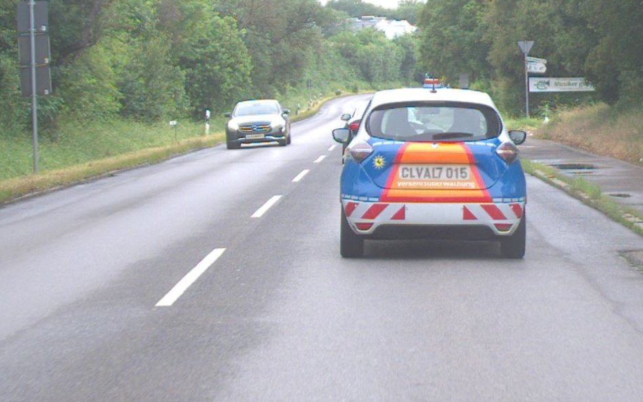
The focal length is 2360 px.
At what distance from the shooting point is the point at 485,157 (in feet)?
67.0

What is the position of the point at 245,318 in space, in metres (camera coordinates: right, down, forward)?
(-0.51, 0.78, 15.95)

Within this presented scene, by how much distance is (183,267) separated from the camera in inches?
812

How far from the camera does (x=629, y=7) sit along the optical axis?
189ft

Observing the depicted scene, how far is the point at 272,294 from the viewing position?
17888 millimetres

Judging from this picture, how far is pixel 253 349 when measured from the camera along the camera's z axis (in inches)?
559

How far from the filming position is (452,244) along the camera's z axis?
68.5 feet

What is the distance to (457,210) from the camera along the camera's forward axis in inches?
804

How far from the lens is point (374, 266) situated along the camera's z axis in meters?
20.5

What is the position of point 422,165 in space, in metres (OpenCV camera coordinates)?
(0.87, -0.31, 20.44)

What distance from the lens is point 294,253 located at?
72.8ft
